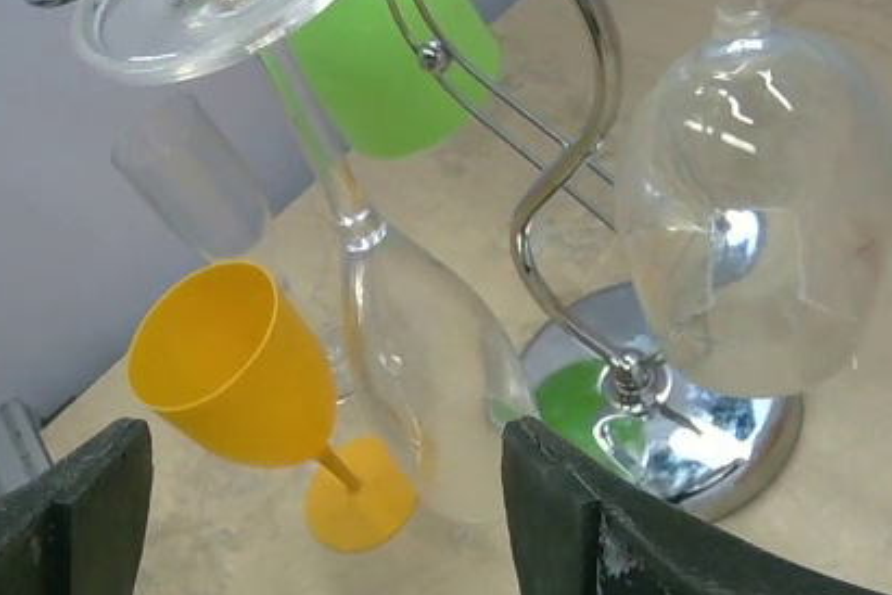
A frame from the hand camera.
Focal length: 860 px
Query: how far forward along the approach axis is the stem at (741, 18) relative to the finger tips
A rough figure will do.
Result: 0.10m
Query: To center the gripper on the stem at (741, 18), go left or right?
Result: right
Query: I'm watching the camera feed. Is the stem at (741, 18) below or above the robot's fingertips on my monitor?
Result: above
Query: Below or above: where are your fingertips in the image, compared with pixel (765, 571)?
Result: above
